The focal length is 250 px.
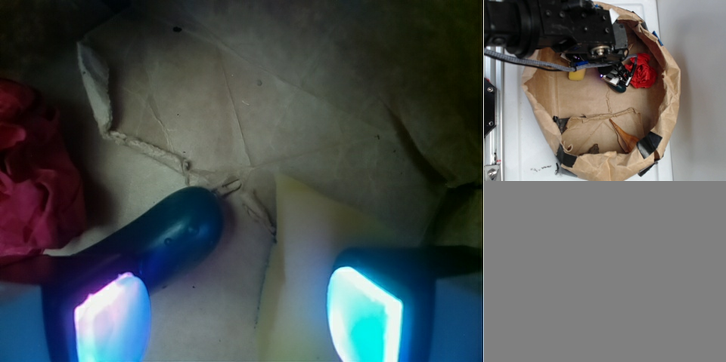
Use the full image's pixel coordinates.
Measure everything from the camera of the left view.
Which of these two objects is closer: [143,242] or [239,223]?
[143,242]

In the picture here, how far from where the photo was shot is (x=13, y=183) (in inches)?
2.40

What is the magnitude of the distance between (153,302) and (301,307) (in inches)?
2.06

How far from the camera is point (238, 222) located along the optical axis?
9.2 centimetres

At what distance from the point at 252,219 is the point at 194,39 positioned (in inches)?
2.94

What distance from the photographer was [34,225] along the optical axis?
0.206ft

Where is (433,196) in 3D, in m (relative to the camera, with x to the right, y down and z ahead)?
(0.082, 0.005, 0.095)

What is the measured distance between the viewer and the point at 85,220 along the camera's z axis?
0.08 metres

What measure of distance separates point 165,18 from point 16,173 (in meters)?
0.08

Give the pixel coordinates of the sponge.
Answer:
(318, 256)

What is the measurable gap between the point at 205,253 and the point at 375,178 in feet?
0.24

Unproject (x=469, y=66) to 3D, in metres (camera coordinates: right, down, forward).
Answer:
(0.067, -0.033, 0.061)

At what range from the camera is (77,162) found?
9.2 centimetres

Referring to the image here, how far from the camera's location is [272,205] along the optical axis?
0.09m

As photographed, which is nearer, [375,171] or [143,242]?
[143,242]

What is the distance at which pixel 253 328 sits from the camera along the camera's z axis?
0.292 feet

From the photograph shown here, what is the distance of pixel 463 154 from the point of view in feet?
0.25
